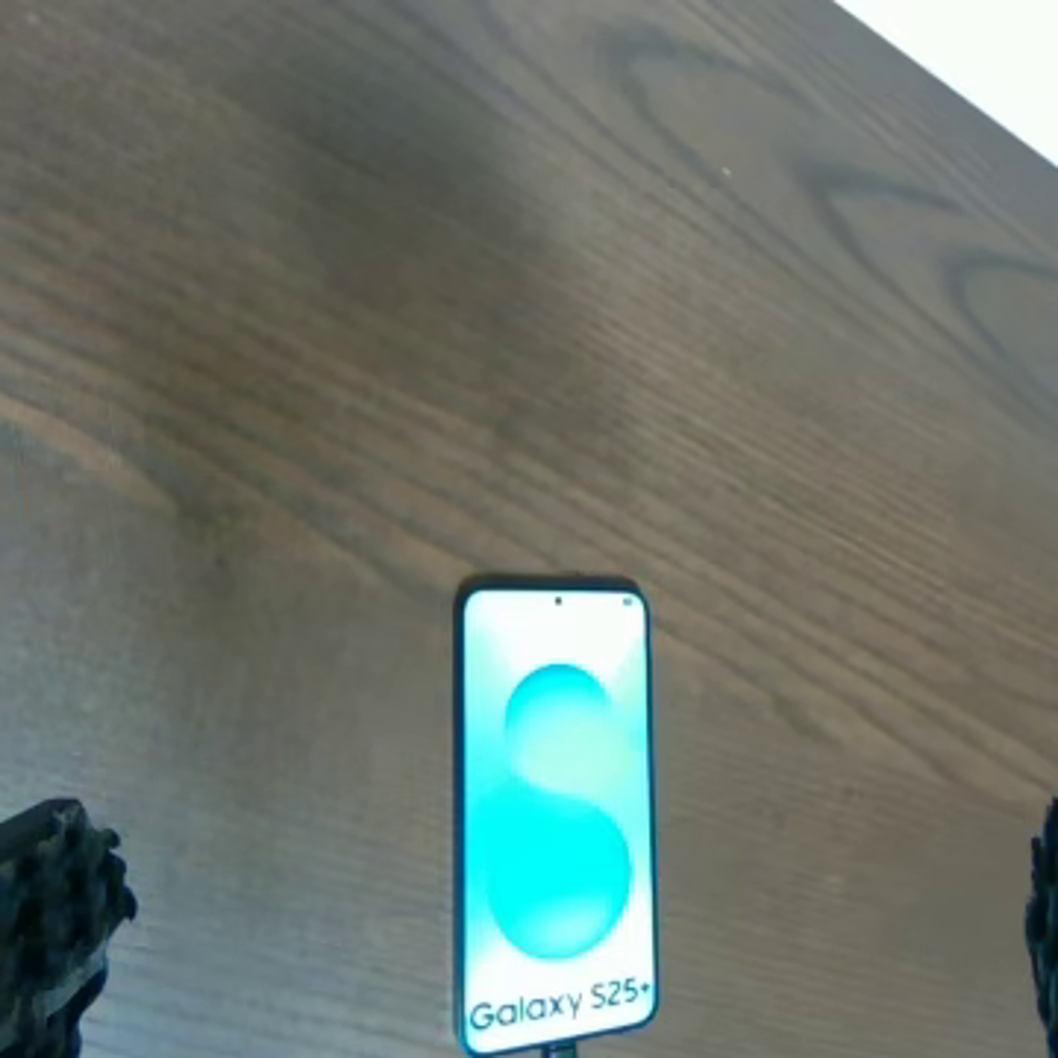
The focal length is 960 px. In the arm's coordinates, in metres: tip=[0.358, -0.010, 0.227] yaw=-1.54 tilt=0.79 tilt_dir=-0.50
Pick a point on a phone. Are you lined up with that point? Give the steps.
Phone: pixel (553, 700)
Going straight down, the gripper lands at: (237, 767)
Offset right in the image ≈ 0.106 m
Offset up in the image ≈ 0.023 m
Image right, in the arm's axes = (cos(yaw), sin(yaw)) = (cos(-1.54), sin(-1.54)) = (0.031, -1.000)
Image up, in the arm's axes = (-sin(yaw), cos(yaw)) = (1.000, 0.031)
Move = offset right × image right + offset up × image up = 0.106 × (0.031, -1.000) + 0.023 × (1.000, 0.031) = (0.026, -0.105) m
Target = tip + move = (0.358, -0.010) + (0.026, -0.105) = (0.384, -0.115) m
Distance to move = √(0.026² + (-0.105)²) = 0.108 m
Lined up (within 0.02 m)? 0.108 ≥ 0.02, so no
